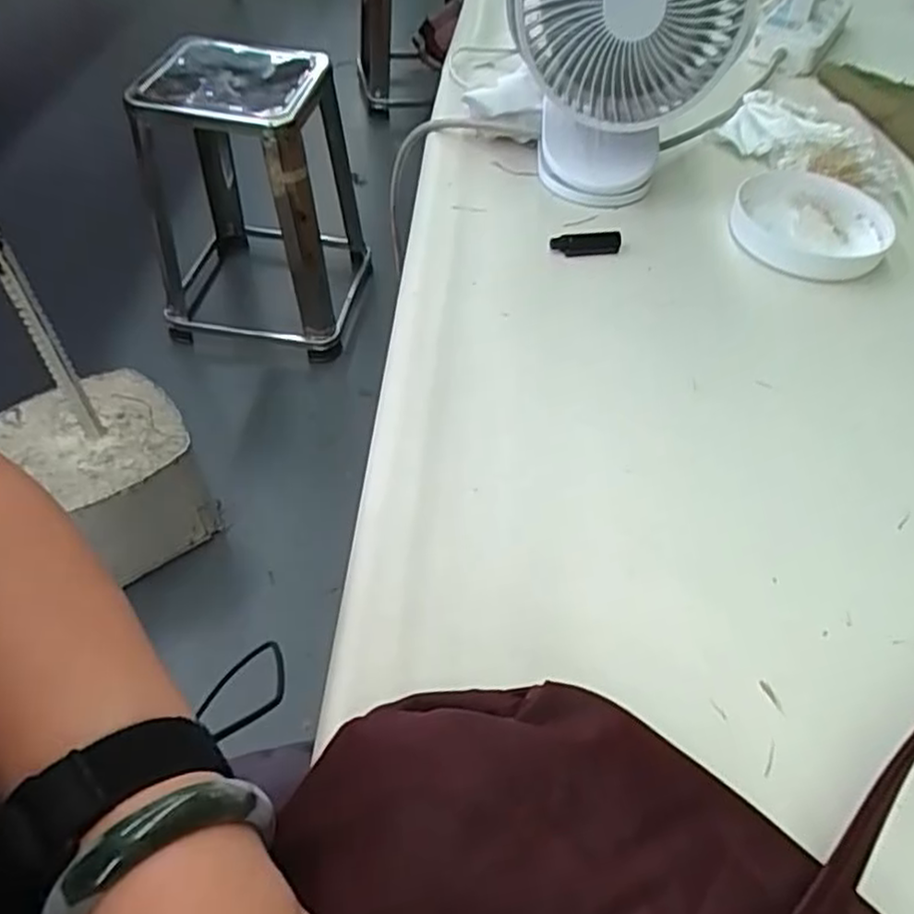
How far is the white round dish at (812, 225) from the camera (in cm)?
52.5
